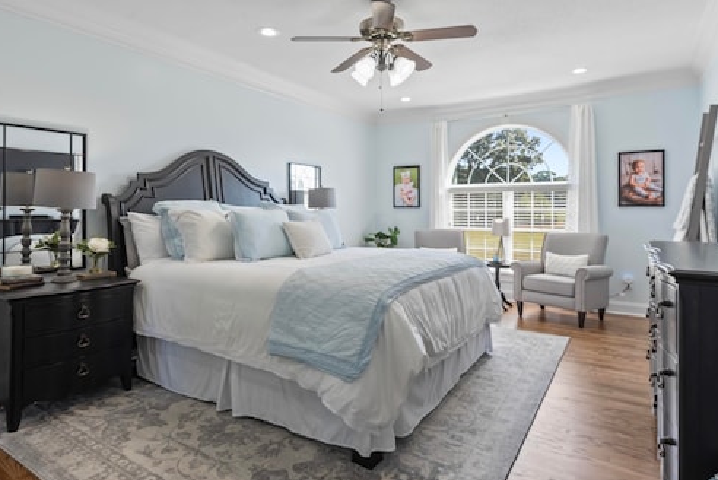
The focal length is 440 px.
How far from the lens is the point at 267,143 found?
190 inches

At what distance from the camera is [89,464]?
201 cm

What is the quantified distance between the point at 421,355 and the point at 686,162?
459cm

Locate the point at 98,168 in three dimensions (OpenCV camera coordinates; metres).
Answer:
(-2.00, -0.55, 3.22)

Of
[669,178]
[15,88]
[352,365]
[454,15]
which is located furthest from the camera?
[669,178]

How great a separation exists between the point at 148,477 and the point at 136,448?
28 centimetres

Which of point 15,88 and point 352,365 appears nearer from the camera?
point 352,365

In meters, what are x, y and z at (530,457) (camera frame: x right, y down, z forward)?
(0.83, 1.06, 2.25)

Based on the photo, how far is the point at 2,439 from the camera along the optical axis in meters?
2.19

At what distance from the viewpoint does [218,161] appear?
13.5ft

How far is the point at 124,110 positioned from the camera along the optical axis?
134 inches

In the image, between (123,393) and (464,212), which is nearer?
(123,393)

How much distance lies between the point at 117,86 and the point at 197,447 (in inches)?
109

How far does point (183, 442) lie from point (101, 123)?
2436 mm

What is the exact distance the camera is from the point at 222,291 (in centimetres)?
255

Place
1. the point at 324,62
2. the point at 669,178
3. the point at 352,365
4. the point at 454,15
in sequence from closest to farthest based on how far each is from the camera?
the point at 352,365 → the point at 454,15 → the point at 324,62 → the point at 669,178

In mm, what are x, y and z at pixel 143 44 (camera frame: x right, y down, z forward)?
(-1777, -1613, 3463)

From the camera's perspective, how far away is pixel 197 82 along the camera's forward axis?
3.99 m

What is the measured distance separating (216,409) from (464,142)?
4.96 m

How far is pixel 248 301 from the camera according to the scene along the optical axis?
95.5 inches

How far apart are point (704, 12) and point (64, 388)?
16.7 feet

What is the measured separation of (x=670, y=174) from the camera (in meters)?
5.08

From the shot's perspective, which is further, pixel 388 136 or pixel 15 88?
pixel 388 136
